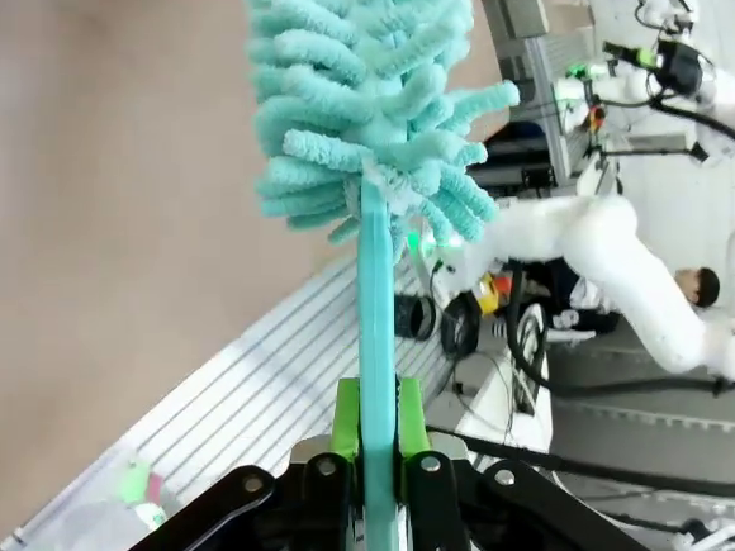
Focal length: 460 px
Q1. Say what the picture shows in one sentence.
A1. A robot gripper with green fingertips holds up a teal fluffy duster in a room with white robot arms and a person in the background.

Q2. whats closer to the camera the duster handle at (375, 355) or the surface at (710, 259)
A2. the duster handle at (375, 355)

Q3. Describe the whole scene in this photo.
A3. A gripper with black jaws and green fingertips holds a light teal duster with a fluffy, many-stranded head. Behind it are a plain brownish surface and a white ridged strip. On the right, white robot arms, dark cables and a person with dark hair can be seen in a room that appears turned on its side.

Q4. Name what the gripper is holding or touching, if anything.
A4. The handle of a teal duster

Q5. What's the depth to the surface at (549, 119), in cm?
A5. 167.8 centimetres

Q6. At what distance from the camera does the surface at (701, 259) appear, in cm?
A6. 282.3 centimetres

